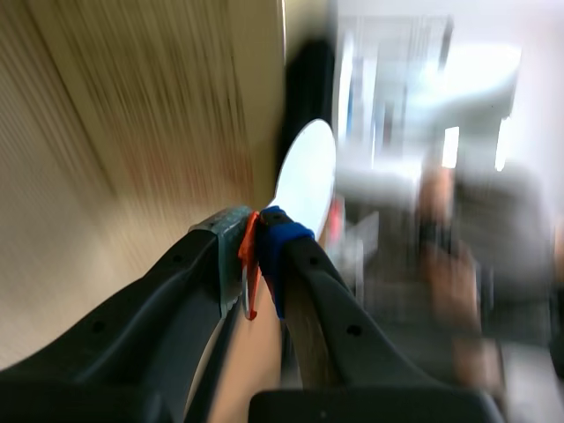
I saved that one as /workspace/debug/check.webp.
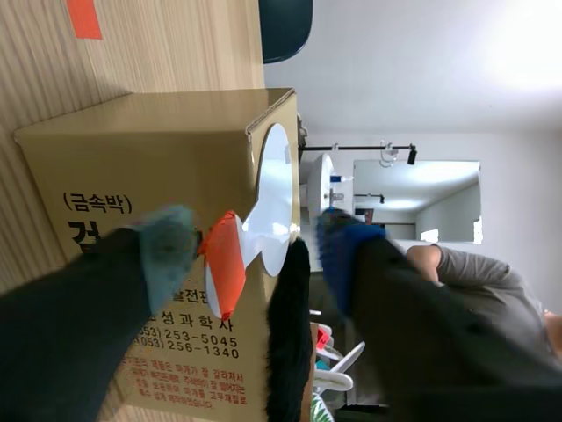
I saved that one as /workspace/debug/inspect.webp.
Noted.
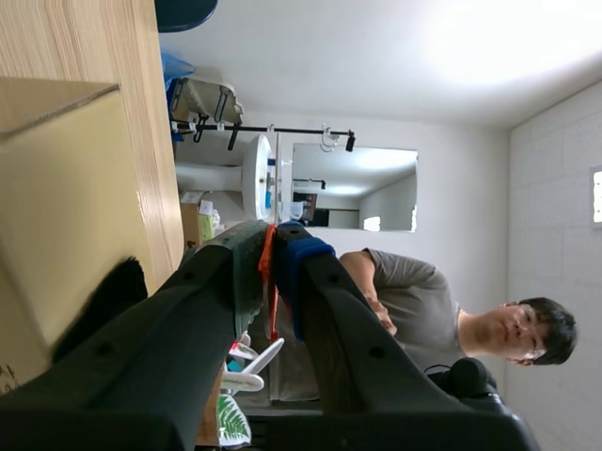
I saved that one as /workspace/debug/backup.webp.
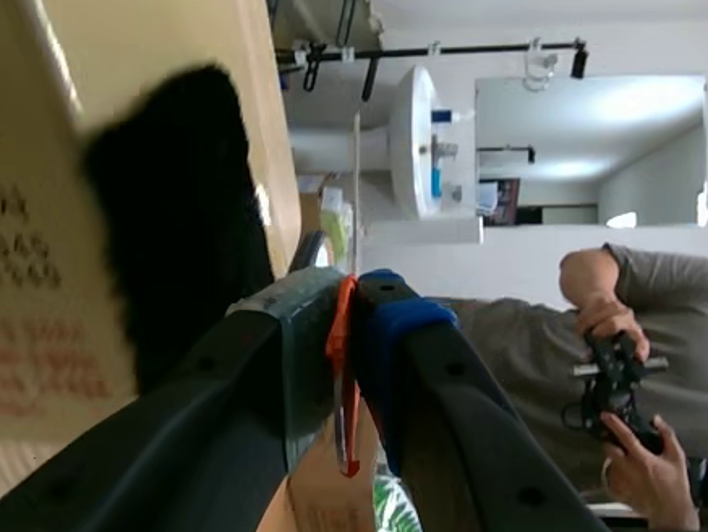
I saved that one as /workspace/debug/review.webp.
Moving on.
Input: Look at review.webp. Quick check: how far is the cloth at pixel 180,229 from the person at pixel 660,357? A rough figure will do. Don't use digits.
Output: nine hundred sixty-two millimetres
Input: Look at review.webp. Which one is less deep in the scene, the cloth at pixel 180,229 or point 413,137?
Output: the cloth at pixel 180,229
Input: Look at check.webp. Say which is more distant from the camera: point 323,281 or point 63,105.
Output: point 63,105
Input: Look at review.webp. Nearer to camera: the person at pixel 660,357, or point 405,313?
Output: point 405,313
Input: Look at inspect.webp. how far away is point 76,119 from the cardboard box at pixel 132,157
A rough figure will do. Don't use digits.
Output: forty-eight millimetres
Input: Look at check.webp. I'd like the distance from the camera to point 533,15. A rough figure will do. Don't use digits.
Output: two thousand twenty-two millimetres
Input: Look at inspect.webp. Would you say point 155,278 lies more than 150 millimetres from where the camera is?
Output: no
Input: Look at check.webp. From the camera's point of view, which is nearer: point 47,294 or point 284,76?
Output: point 284,76
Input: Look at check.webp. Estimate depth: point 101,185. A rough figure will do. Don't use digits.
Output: one hundred eighty-four millimetres
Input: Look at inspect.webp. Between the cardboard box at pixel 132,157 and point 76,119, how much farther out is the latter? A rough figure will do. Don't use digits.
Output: twenty-three millimetres
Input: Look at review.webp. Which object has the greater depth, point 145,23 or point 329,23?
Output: point 329,23
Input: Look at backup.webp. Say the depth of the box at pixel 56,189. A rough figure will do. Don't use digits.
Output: one hundred thirty-seven millimetres
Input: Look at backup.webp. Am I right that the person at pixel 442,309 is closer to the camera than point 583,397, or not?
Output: yes
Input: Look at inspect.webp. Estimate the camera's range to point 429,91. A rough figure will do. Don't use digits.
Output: one thousand nine hundred forty millimetres
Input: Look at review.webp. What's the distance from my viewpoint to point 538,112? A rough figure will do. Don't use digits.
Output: two thousand six hundred eighty millimetres
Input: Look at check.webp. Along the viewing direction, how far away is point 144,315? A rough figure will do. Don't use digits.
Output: sixty-six millimetres
